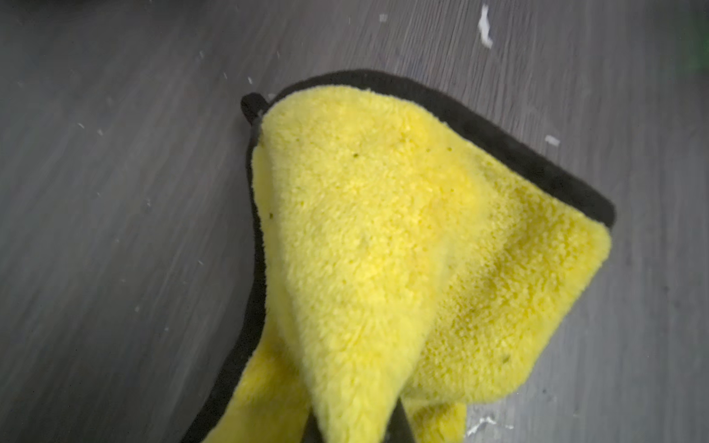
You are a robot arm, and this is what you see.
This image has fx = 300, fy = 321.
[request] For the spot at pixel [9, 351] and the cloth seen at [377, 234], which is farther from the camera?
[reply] the spot at pixel [9, 351]
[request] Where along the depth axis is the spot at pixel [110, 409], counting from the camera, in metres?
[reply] 0.142 m
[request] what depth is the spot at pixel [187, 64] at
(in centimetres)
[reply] 20.0 cm
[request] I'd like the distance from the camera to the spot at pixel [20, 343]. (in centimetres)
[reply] 15.0 cm
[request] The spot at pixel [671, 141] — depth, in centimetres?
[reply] 18.6 cm
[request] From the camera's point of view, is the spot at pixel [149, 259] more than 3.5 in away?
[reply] yes
